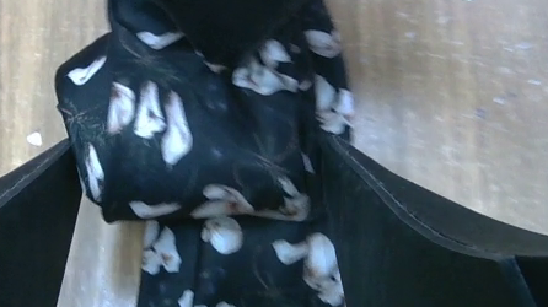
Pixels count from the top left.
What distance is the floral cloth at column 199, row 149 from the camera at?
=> The floral cloth sits about 12.7 cm away.
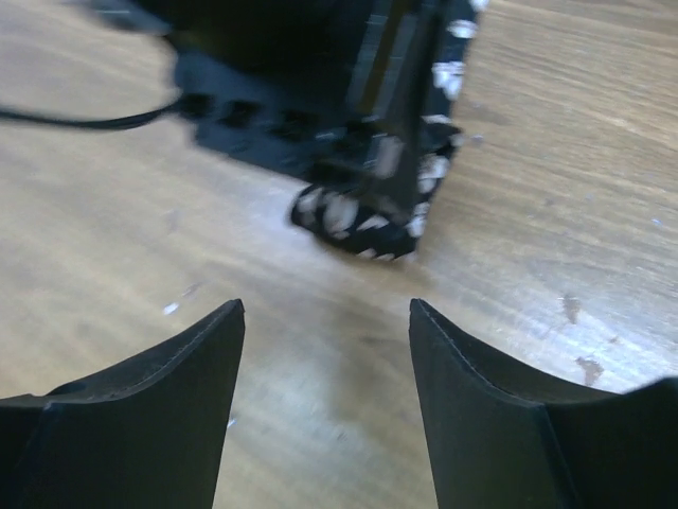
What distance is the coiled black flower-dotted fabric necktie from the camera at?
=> The coiled black flower-dotted fabric necktie sits about 17.3 cm away.
